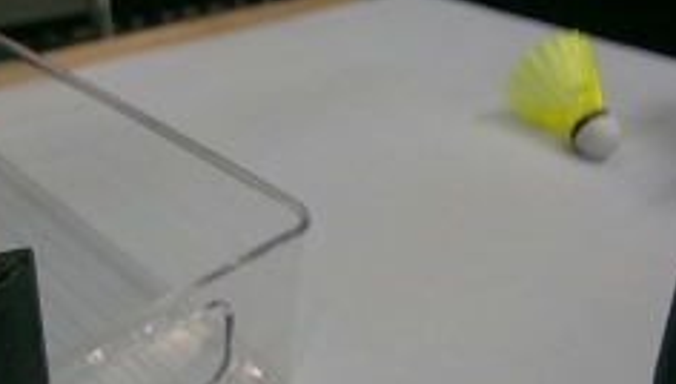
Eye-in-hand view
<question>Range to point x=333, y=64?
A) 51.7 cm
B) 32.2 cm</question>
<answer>A</answer>
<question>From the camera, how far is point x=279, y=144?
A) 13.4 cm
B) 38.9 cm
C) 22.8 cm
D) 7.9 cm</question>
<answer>B</answer>
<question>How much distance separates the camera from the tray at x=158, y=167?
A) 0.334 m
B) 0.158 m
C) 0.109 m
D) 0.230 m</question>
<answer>D</answer>
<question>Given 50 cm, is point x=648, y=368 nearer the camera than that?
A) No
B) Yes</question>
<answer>B</answer>
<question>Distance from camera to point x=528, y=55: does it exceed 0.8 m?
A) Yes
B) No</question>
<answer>B</answer>
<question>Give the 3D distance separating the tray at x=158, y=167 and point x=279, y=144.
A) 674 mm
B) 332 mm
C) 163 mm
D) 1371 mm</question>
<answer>C</answer>
